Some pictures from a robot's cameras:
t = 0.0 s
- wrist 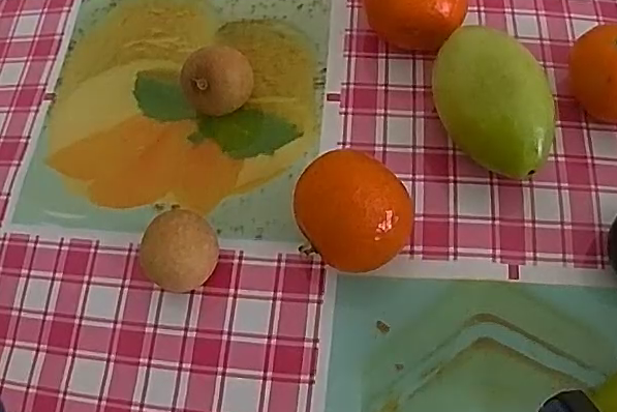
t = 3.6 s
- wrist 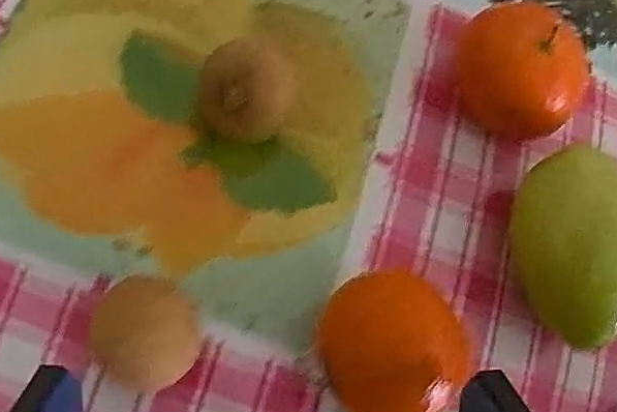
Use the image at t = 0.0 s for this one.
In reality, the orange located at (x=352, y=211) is 3 cm wide.
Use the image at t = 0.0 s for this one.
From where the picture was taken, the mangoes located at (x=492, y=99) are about 18 cm away.
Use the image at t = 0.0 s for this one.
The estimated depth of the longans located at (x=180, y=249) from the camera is 19 cm.
